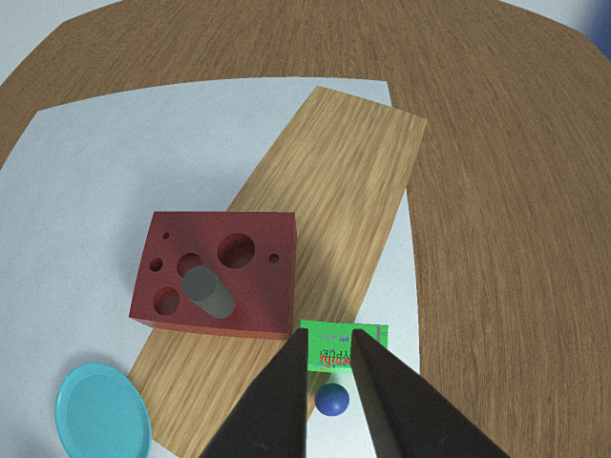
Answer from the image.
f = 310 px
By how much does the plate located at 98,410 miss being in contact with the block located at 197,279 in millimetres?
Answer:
68 millimetres
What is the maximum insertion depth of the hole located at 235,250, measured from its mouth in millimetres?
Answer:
31 millimetres
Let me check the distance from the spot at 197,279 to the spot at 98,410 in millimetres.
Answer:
247 millimetres
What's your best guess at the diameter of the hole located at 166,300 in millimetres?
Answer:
31 millimetres
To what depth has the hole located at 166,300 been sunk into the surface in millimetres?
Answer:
12 millimetres
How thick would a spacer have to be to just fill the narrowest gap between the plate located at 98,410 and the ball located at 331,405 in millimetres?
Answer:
185 millimetres
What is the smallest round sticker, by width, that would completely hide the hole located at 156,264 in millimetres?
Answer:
17 millimetres
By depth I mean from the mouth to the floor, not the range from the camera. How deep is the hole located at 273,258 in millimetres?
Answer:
7 millimetres
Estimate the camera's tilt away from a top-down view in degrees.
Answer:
28°
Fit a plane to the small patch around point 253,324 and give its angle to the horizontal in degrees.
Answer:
0°
